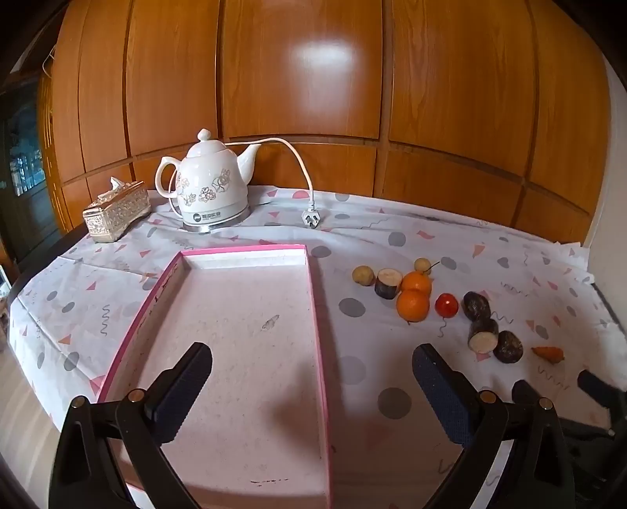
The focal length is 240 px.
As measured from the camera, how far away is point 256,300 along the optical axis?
0.271 m

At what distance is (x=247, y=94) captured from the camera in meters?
0.422

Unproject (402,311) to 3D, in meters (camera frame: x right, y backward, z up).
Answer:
(0.099, -0.246, -0.042)

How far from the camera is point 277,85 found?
402mm

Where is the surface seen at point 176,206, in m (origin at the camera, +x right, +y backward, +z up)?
(-0.330, -0.511, 0.163)

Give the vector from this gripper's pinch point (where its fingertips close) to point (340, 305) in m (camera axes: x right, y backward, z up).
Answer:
(0.034, -0.137, -0.002)

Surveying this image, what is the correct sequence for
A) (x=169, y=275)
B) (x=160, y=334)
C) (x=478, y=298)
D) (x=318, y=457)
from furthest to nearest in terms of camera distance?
(x=169, y=275), (x=478, y=298), (x=160, y=334), (x=318, y=457)

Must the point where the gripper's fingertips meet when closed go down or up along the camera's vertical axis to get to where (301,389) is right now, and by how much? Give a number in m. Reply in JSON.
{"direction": "down", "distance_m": 0.062}

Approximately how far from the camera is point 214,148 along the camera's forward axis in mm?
383

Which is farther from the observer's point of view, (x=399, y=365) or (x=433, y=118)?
(x=433, y=118)

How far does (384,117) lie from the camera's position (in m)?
0.411

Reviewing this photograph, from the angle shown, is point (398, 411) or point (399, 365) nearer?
point (398, 411)

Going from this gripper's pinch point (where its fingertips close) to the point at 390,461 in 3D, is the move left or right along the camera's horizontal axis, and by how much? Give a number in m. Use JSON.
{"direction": "right", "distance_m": 0.059}

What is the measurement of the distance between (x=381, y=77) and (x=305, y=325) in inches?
19.19

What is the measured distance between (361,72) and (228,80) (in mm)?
300

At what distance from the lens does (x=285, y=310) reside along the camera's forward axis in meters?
0.260

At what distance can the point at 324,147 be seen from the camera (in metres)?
0.473

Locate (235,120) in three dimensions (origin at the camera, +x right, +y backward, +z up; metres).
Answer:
(-0.177, -0.465, 0.359)

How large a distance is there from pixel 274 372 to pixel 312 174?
0.446m

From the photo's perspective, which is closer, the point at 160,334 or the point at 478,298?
the point at 160,334

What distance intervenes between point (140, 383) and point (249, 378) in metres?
0.112

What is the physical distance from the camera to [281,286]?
0.963ft

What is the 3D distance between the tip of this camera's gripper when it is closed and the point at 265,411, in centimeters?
8.9

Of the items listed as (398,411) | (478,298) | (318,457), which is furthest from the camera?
(478,298)

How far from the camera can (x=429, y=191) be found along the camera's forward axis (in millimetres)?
477

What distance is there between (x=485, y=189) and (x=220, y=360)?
0.613 meters

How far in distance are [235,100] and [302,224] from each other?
34.7cm
